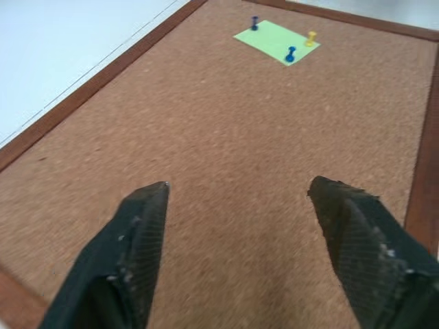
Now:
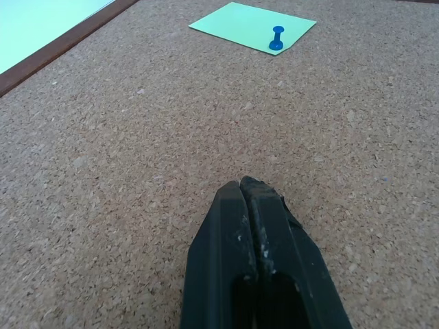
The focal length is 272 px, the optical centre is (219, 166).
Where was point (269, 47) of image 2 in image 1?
[285, 59]
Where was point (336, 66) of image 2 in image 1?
[326, 76]
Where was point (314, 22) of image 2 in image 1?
[318, 44]
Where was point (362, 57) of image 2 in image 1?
[343, 71]
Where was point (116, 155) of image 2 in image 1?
[192, 118]
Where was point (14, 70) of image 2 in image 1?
[119, 59]
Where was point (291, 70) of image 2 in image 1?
[297, 76]
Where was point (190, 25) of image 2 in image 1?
[233, 36]
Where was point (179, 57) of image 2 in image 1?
[226, 60]
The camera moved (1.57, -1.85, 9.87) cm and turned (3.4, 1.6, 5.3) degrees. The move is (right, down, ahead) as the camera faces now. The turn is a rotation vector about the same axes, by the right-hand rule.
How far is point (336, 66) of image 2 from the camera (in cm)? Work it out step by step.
Same point in image 1: (326, 76)
Lens distortion: small
Corrected for the turn = (326, 76) rotated by (-3.4, -1.6, -5.3) degrees = (308, 86)
Disparity in x = 308 − 336 = -28 px
Pixels from centre = 308 − 219 = 89 px
Depth = (focal length × move right − pixels from centre × move ahead) ÷ disparity = (272 × 1.57 − 89 × 9.87) ÷ (-28) = (427.04 − 878.43) ÷ (-28) = -451.39 ÷ (-28) = 16.1 cm
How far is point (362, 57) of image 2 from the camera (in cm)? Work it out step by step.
Same point in image 1: (343, 71)
Lens distortion: small
Corrected for the turn = (343, 71) rotated by (-3.4, -1.6, -5.3) degrees = (323, 79)
Disparity in x = 323 − 362 = -39 px
Pixels from centre = 323 − 219 = 104 px
Depth = (focal length × move right − pixels from centre × move ahead) ÷ disparity = (272 × 1.57 − 104 × 9.87) ÷ (-39) = (427.04 − 1026.48) ÷ (-39) = -599.44 ÷ (-39) = 15.4 cm
